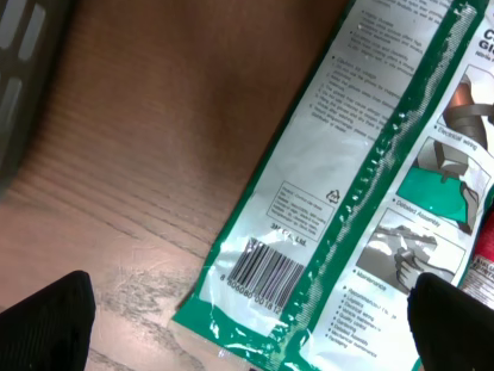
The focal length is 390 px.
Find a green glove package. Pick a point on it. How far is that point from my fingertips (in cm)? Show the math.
Where the fingertips would meet: at (242, 297), depth: about 9.5 cm
Green glove package: at (464, 30), depth: about 22.1 cm
Forward = object depth - fingertip depth = 22.1 - 9.5 = 12.6 cm
Right of the fingertips: about 12.7 cm
Down from the fingertips: about -10.9 cm
Total distance = sqrt(forward^2 + right^2 + down^2) = sqrt(12.6^2 + 12.7^2 + (-10.9)^2) = 20.9 cm
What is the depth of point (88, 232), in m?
0.23
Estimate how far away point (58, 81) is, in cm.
23.0
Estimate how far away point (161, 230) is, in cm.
23.2
